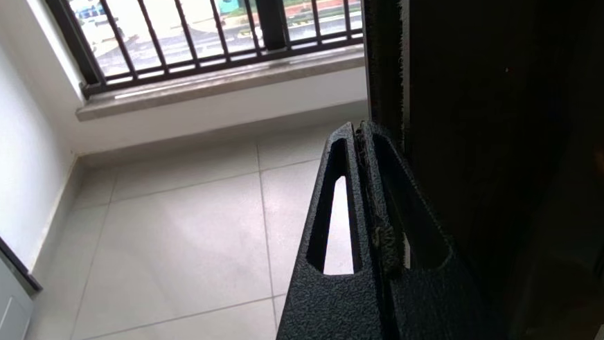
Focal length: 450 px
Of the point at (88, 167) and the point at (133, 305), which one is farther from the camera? The point at (88, 167).
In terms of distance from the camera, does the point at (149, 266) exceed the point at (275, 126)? Nope.
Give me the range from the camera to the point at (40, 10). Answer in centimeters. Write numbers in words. One hundred seventy-one centimetres.
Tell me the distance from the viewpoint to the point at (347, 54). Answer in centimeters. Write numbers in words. Two hundred ten centimetres.
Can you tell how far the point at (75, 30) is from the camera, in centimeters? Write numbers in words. One hundred eighty-five centimetres.
